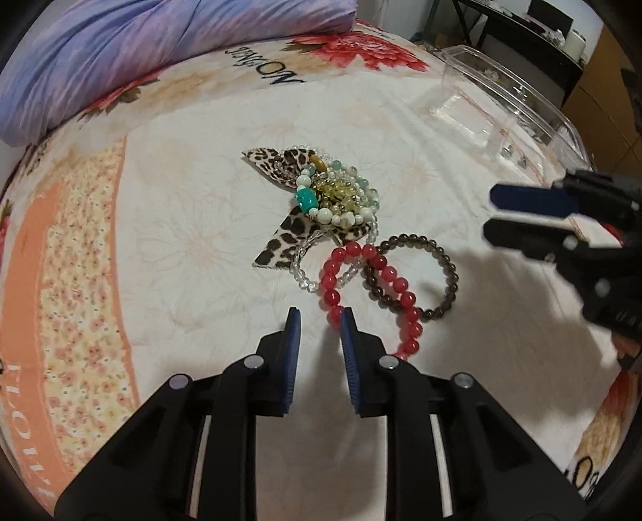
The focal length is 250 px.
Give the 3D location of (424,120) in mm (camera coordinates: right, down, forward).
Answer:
(115, -153, 224)

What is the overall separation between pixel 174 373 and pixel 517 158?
406mm

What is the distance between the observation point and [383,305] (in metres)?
0.145

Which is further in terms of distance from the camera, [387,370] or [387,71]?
[387,71]

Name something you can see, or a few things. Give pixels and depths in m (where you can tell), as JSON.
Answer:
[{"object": "red bead bracelet", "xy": [405, 297]}, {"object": "leopard-print ribbon", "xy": [289, 236], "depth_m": 0.161}, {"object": "purple pillow", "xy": [161, 48]}, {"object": "clear plastic compartment box", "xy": [502, 100]}, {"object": "dark brown bead bracelet", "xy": [450, 265]}]

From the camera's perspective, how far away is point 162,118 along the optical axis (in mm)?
191

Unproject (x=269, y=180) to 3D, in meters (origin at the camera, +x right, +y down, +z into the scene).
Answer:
(-0.038, -0.060, 0.178)

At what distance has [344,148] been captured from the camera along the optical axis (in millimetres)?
196

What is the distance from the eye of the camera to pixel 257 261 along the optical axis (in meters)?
0.152

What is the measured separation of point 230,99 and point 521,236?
0.279m

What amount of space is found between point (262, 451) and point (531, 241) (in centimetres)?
17.4

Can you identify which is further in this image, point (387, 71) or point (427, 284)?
point (387, 71)

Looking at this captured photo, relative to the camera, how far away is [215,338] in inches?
5.08

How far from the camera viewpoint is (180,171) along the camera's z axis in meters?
0.171

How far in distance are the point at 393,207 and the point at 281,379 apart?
14.5 cm

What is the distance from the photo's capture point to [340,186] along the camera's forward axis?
0.161 meters

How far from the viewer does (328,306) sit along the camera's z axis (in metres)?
0.143

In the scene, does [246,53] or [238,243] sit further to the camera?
[246,53]
